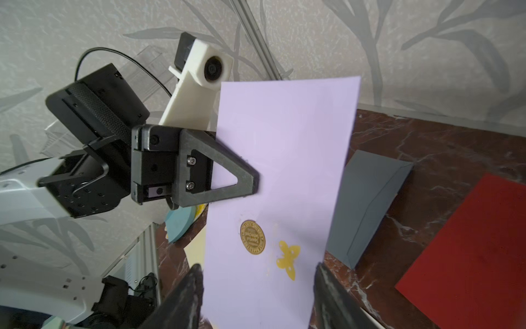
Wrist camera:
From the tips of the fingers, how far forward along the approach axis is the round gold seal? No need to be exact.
~4 cm.
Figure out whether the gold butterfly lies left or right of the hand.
Right.
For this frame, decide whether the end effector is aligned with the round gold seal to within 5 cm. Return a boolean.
True
